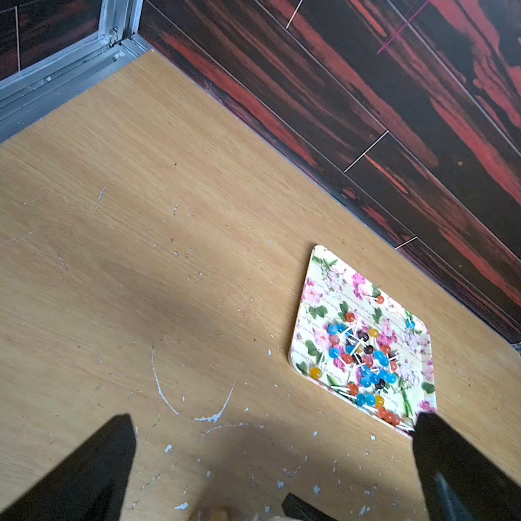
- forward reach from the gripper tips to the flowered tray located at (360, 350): 283 millimeters
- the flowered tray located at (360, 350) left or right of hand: Right
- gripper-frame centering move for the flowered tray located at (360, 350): Right 142 millimeters, then down 226 millimeters
